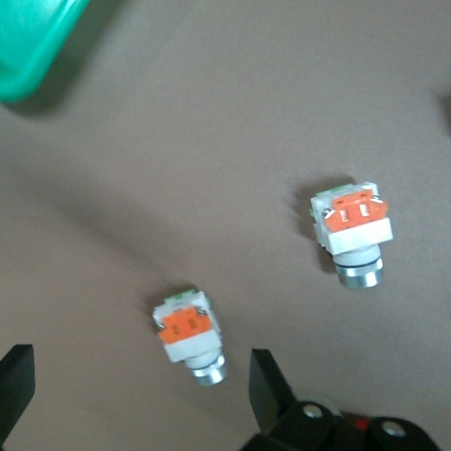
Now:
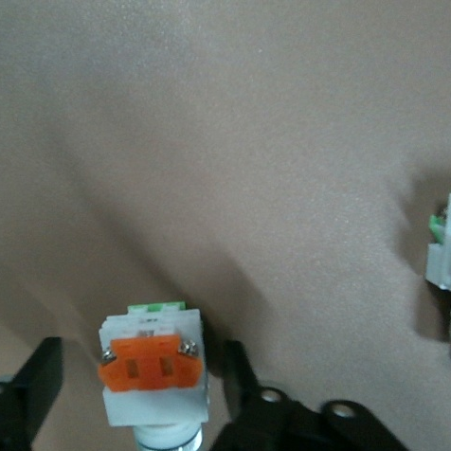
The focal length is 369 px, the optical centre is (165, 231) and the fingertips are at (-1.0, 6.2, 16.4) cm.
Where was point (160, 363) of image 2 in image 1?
[188, 323]
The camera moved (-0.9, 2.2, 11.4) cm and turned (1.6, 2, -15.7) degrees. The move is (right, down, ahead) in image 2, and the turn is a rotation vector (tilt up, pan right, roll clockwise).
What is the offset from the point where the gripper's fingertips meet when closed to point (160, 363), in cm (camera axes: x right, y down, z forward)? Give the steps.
In image 1: (188, 323)
Lens distortion: small, but the parallax is too slight for a reliable depth
Depth ≈ 12.4 cm
Right of the camera = (x − centre x) × depth / focal length = (160 − 165) × 12.4 / 369 = -0.2 cm
Down from the camera = (y − centre y) × depth / focal length = (363 − 231) × 12.4 / 369 = 4.4 cm
Offset = (right, down, depth) − fingertips = (-0.2, 4.4, 12.4) − (-1.0, 6.2, 16.4) = (0.8, -1.8, -4.0) cm
Between the fingers? no
